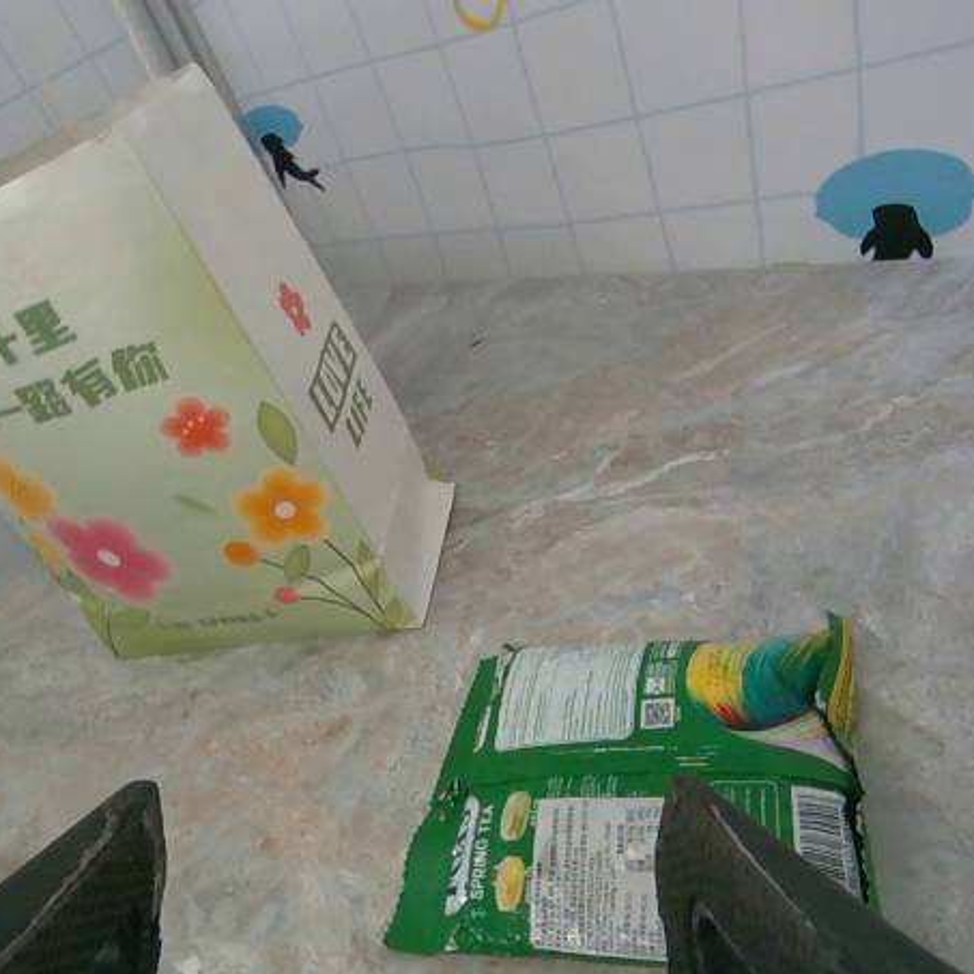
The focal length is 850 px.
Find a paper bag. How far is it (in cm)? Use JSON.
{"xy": [194, 517], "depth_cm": 38.7}
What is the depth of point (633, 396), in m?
0.516
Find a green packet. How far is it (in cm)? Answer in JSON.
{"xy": [646, 796], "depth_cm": 28.2}
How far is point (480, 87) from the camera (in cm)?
63.7
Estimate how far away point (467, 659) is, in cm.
40.4
